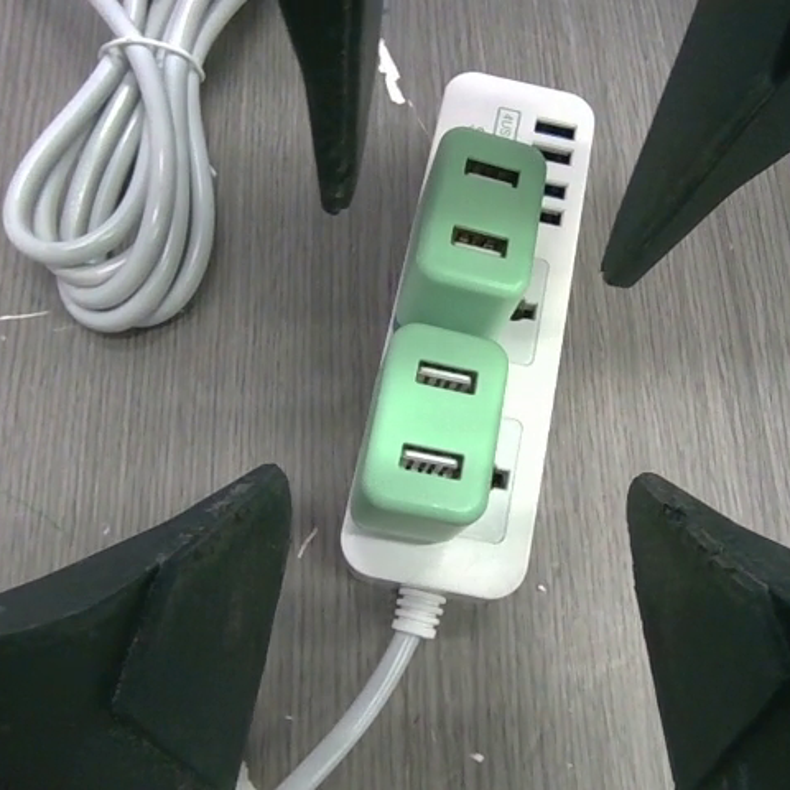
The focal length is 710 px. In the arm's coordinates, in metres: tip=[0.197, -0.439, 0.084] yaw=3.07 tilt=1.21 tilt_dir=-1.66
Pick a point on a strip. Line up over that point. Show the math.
Strip: pixel (463, 558)
Spot straight below the gripper: (456, 484)
Offset right in the image ≈ 0.004 m
Offset up in the image ≈ -0.011 m
Image right, in the arm's axes = (cos(yaw), sin(yaw)) = (cos(3.07), sin(3.07)) = (-0.997, 0.072)
Image up, in the arm's axes = (-sin(yaw), cos(yaw)) = (-0.072, -0.997)
Move = offset right × image right + offset up × image up = 0.004 × (-0.997, 0.072) + (-0.011) × (-0.072, -0.997) = (-0.003, 0.011) m
Goal = tip + move = (0.197, -0.439) + (-0.003, 0.011) = (0.194, -0.428) m
Length of the move = √((-0.003)² + 0.011²) = 0.011 m
Lined up before moving (within 0.02 m)? 0.011 < 0.02, so yes
